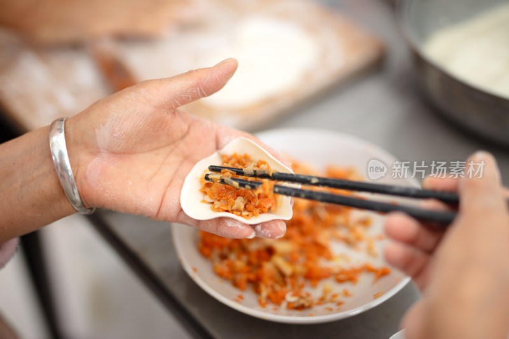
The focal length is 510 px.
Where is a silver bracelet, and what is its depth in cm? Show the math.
Pixel: (65, 166)
Endpoints: (52, 123), (80, 213)
Apparent size = sqrt((80 - 52)^2 + (213 - 123)^2) = 94 px
Actual size: about 6.6 cm
Depth = focal length * actual size / apparent size = 510 * 6.6 / 94 = 35.8 cm
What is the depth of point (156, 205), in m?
0.36
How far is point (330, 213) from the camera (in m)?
0.45
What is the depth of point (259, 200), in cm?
34.6
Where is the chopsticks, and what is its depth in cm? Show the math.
Pixel: (342, 198)
Endpoints: (207, 175), (455, 213)
Apparent size = sqrt((455 - 207)^2 + (213 - 175)^2) = 251 px
Actual size: about 14.9 cm
Depth = focal length * actual size / apparent size = 510 * 14.9 / 251 = 30.3 cm
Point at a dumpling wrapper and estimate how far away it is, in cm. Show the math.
Pixel: (216, 159)
Endpoints: (181, 191), (298, 186)
Apparent size = sqrt((298 - 181)^2 + (191 - 186)^2) = 117 px
Actual size: about 8.1 cm
Depth = focal length * actual size / apparent size = 510 * 8.1 / 117 = 35.3 cm
